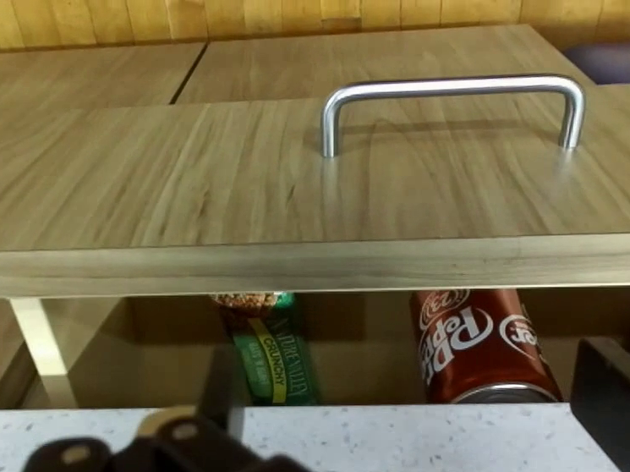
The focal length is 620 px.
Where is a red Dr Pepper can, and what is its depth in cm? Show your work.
Pixel: (481, 348)
Edges: (417, 347), (540, 345)
Apparent size = √((540 - 417)² + (347 - 345)²) = 123 px
Actual size ≈ 5.6 cm
Depth = focal length × actual size / apparent size = 620 × 5.6 / 123 = 28.2 cm
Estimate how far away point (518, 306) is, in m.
0.305
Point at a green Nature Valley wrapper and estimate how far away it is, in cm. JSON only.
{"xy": [274, 359], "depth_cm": 35.3}
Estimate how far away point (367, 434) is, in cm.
23.2
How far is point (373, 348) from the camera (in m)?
0.372
